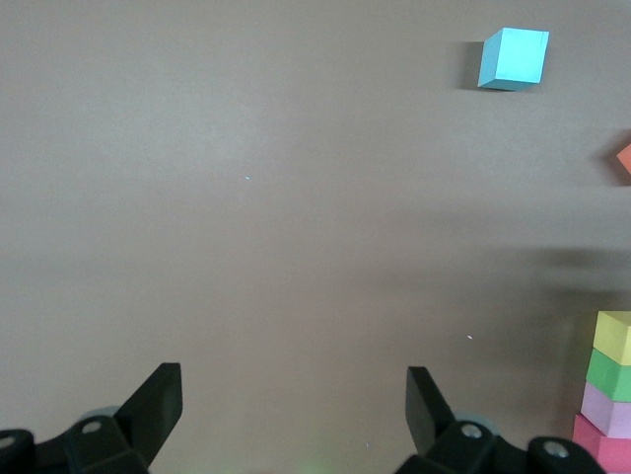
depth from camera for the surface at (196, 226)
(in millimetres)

approximately 590 millimetres

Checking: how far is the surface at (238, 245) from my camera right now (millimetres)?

approximately 596 millimetres

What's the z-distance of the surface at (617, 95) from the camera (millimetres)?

approximately 552 millimetres

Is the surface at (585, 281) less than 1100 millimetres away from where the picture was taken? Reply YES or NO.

YES

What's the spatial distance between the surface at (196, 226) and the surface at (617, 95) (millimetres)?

approximately 653 millimetres

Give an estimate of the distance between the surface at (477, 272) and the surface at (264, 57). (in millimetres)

approximately 456 millimetres

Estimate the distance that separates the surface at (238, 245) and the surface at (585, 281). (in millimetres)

approximately 556 millimetres

